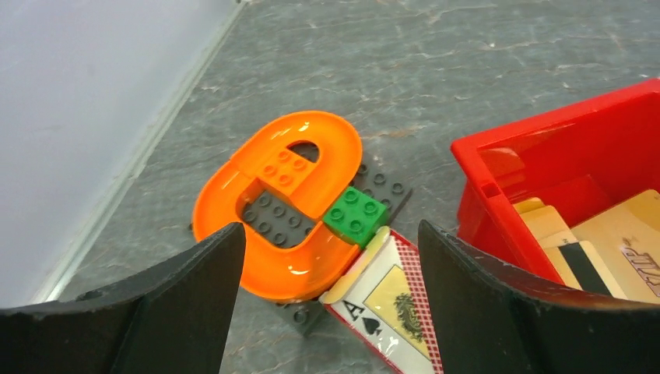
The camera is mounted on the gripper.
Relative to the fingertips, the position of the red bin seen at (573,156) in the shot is higher.
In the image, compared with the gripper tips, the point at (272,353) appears lower.
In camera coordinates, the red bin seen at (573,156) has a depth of 204 millimetres.
